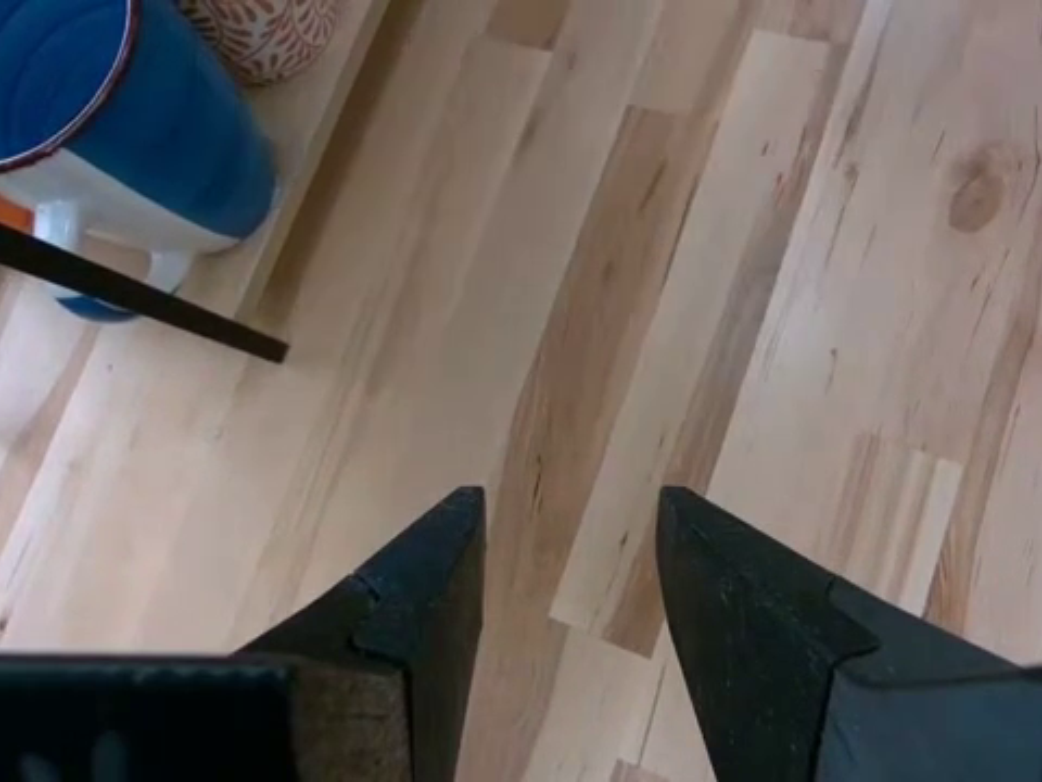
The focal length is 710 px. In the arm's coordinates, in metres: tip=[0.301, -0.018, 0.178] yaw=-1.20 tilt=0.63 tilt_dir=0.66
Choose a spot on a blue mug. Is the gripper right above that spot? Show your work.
Blue mug: at (90, 64)
Spot straight below the gripper: (639, 557)
Offset right in the image: about -0.179 m
Offset up in the image: about 0.169 m
Image right, in the arm's axes = (cos(yaw), sin(yaw)) = (cos(-1.20), sin(-1.20)) = (0.362, -0.932)
Image up, in the arm's axes = (-sin(yaw), cos(yaw)) = (0.932, 0.362)
Move = offset right * image right + offset up * image up = -0.179 * (0.362, -0.932) + 0.169 * (0.932, 0.362) = (0.093, 0.228) m
Goal = tip + move = (0.301, -0.018) + (0.093, 0.228) = (0.394, 0.210) m
Distance to move = sqrt(0.093^2 + 0.228^2) = 0.246 m
Lined up (within 0.02 m)? 0.246 >= 0.02, so no
